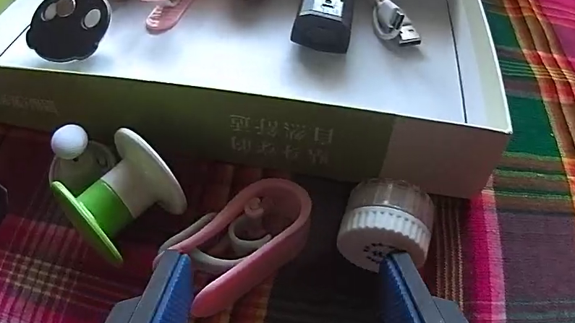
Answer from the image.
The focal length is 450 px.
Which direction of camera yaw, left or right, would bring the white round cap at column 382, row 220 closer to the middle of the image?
right
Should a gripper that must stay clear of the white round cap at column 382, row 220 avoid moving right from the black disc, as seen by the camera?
yes
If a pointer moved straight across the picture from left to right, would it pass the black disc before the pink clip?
yes
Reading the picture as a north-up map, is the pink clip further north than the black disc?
no
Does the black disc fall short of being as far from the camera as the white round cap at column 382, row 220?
no
